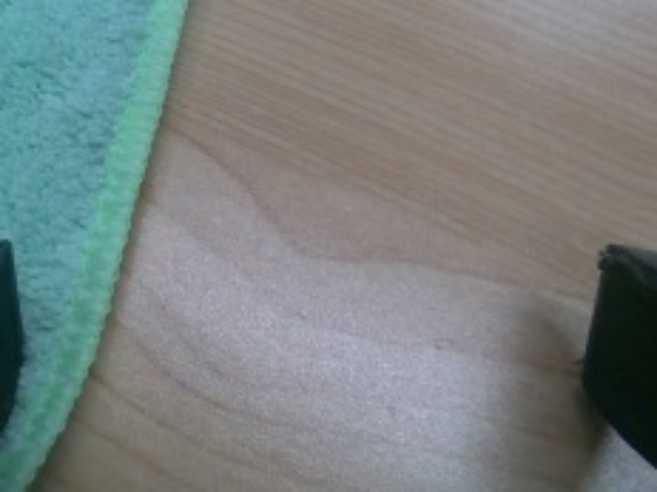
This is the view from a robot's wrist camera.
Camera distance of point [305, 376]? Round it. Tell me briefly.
Depth: 4 inches.
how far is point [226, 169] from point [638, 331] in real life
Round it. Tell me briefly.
~3 inches
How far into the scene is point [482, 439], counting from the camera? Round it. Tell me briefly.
Somewhere near 4 inches.
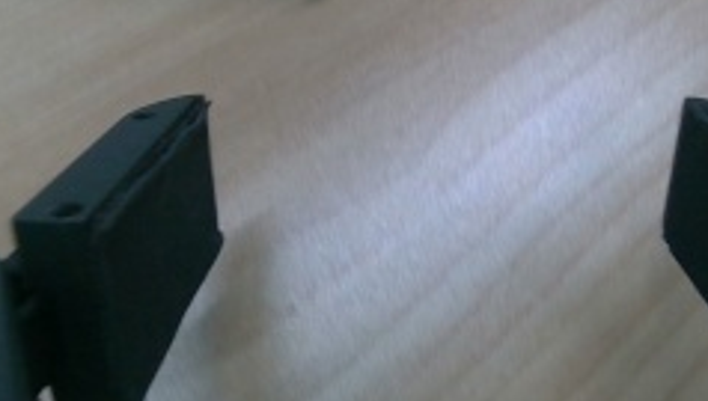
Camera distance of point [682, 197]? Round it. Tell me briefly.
Depth: 4 inches.
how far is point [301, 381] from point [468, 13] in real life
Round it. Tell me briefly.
~3 inches
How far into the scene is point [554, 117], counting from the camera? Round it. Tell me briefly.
Somewhere near 5 inches.
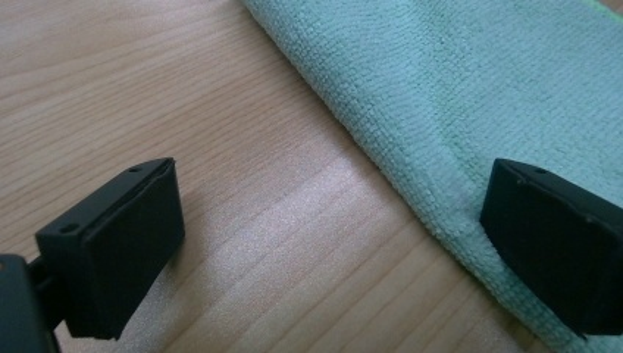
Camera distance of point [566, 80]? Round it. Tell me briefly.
Depth: 4 inches.
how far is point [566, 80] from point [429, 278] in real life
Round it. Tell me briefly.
~3 inches
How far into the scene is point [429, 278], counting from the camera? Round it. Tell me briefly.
Somewhere near 4 inches.
